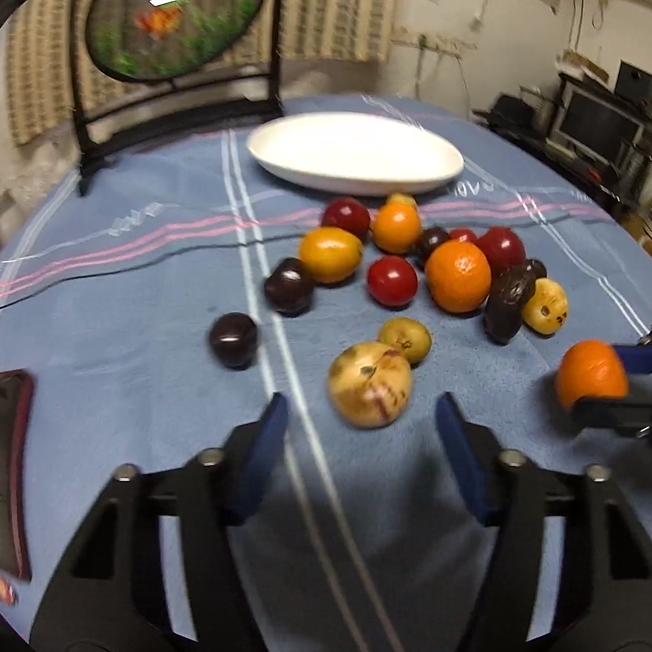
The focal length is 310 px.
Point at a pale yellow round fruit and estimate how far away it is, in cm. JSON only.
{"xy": [370, 376], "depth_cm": 13.1}
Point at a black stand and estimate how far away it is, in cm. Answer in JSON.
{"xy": [189, 121], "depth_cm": 36.7}
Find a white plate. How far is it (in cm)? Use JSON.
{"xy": [334, 152], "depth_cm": 35.1}
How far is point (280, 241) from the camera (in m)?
0.23
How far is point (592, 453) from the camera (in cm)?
13.4
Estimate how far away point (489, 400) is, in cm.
15.8
